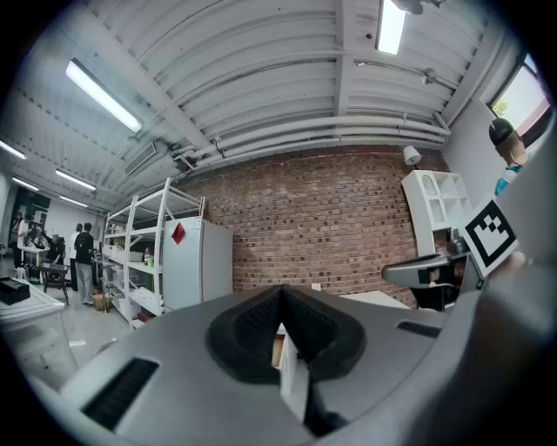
Give me the depth of pixel x=211, y=113.
A: 3 feet
B: 4 feet
B: 4 feet
Give me the depth of pixel x=356, y=209.
A: 4 feet
B: 9 feet
A: 4 feet
Give me the depth of pixel x=326, y=153.
A: 5 feet
B: 3 feet
C: 8 feet
D: 2 feet
A: 5 feet
Give me the depth of pixel x=379, y=239.
A: 7 feet
B: 14 feet
C: 4 feet
C: 4 feet
Give me the depth of pixel x=325, y=167.
A: 3 feet
B: 5 feet
B: 5 feet
Give me the depth of pixel x=218, y=222.
A: 5 feet
B: 9 feet
C: 3 feet
D: 16 feet
A: 5 feet
